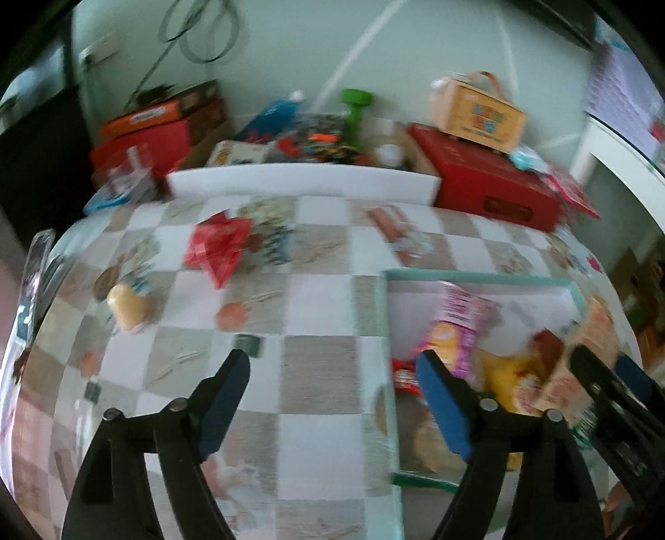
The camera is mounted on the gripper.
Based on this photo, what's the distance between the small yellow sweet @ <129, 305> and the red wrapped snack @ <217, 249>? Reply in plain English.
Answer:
Close to 104 mm.
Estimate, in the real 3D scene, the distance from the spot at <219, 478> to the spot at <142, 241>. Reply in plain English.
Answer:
Estimated: 281 mm.
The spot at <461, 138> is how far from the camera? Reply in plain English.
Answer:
The spot at <461, 138> sits about 478 mm away.
